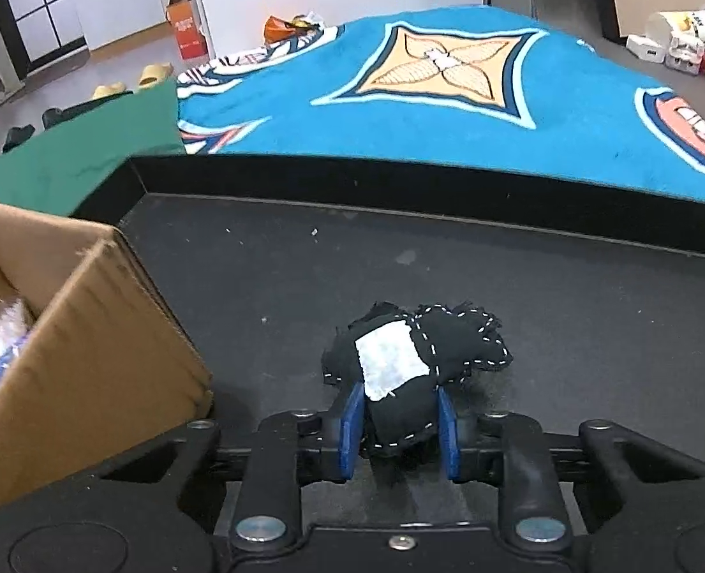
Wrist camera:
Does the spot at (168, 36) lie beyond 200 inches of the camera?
no

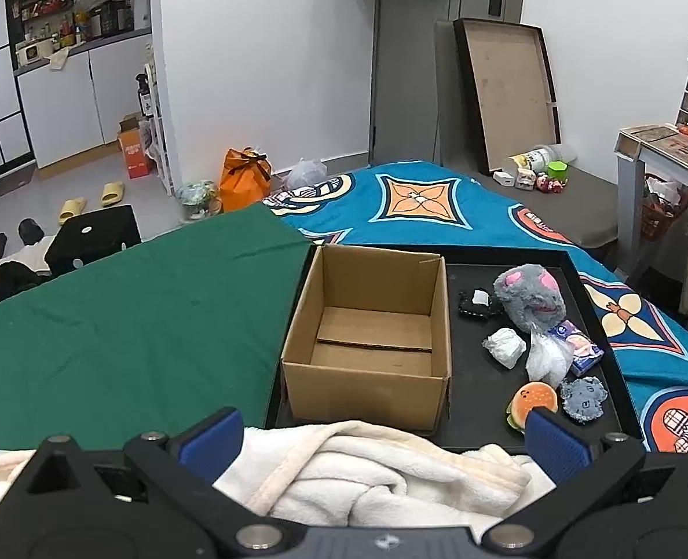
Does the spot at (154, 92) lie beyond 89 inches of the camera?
no

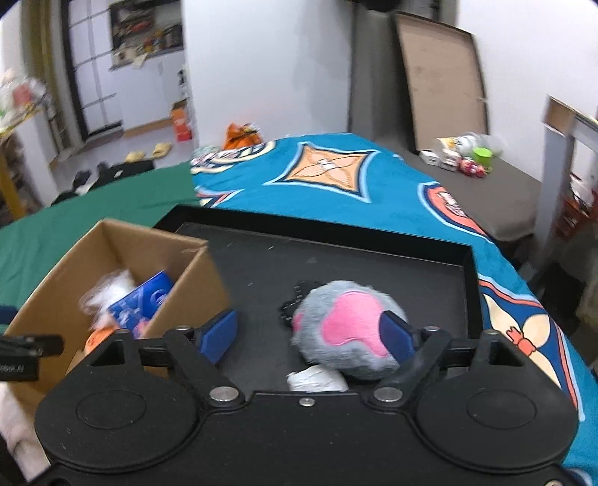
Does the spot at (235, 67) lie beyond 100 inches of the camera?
no

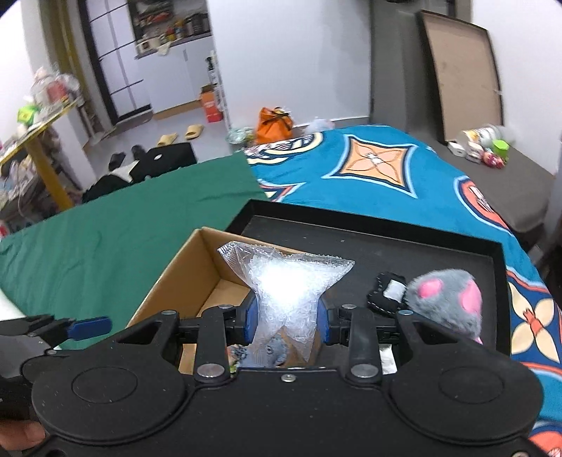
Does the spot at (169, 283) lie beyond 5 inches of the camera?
yes

